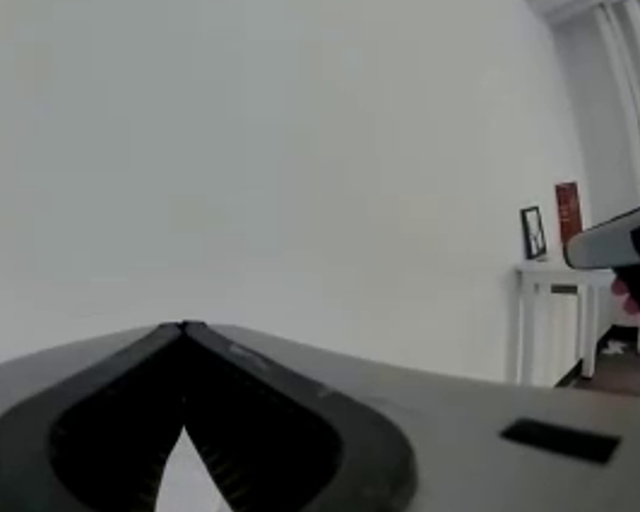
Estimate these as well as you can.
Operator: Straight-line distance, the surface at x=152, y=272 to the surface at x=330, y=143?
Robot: about 21.9 inches
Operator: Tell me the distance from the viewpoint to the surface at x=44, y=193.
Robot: about 22.1 inches
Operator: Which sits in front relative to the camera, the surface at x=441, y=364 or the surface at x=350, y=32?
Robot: the surface at x=350, y=32
